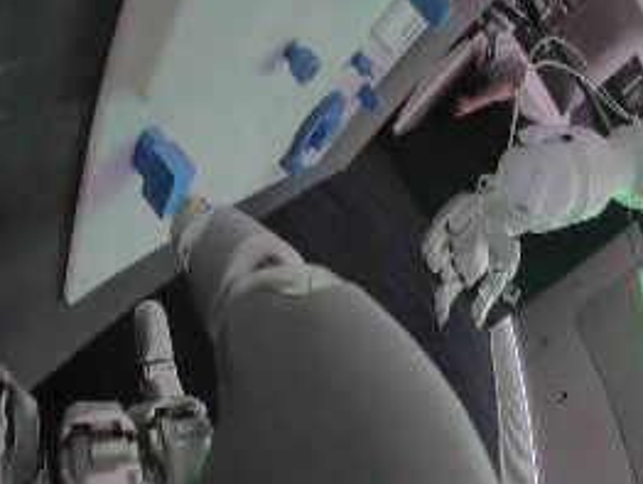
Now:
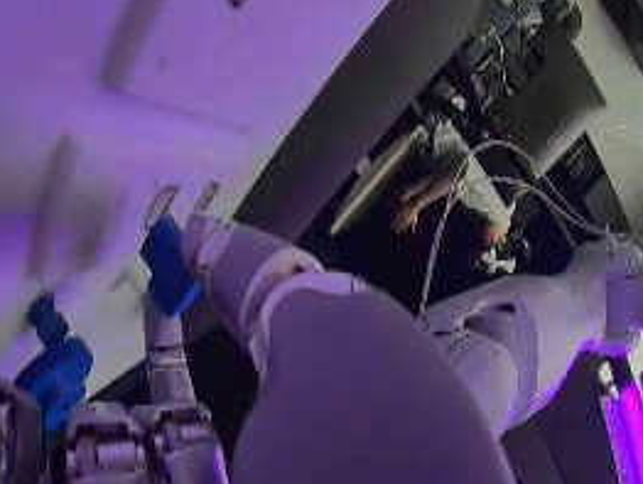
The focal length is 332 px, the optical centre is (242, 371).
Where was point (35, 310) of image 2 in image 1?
[354, 63]
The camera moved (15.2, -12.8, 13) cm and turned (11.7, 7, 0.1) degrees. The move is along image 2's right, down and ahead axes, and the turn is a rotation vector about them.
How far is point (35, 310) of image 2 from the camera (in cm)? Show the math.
Same point in image 1: (354, 63)
Lens distortion: too large to triangulate
Depth ~ 12.9 cm
